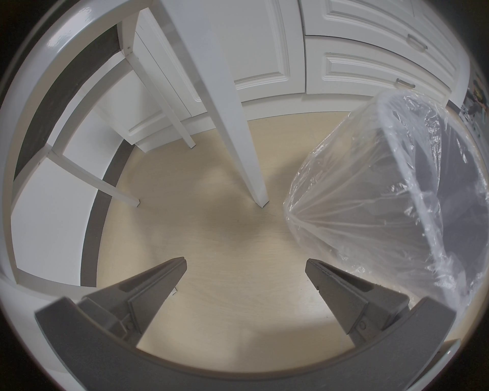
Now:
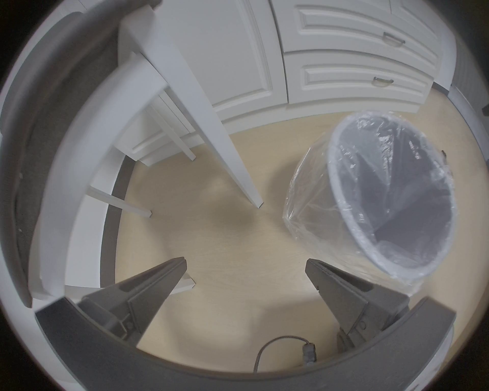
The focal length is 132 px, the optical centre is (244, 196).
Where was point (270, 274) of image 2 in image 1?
[269, 291]
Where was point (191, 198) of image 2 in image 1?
[183, 189]
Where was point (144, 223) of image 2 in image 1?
[131, 213]
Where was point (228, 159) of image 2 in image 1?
[229, 120]
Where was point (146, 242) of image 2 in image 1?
[130, 235]
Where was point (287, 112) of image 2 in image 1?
[303, 104]
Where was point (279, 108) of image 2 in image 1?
[294, 98]
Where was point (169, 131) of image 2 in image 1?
[168, 111]
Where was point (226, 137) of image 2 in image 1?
[229, 81]
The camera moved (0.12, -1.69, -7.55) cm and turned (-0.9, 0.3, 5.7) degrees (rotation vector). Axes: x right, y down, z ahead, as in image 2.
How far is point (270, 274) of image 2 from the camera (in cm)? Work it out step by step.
Same point in image 1: (269, 291)
Lens distortion: too large to triangulate
Depth by eye ≈ 31.2 cm
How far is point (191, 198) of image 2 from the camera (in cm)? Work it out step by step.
Same point in image 1: (183, 189)
Lens distortion: small
Corrected for the turn = (183, 189) rotated by (0.9, -0.3, -5.7) degrees = (182, 193)
Shift in x = 182 - 191 = -9 px, too small to triangulate
Depth by eye ≈ 48.1 cm
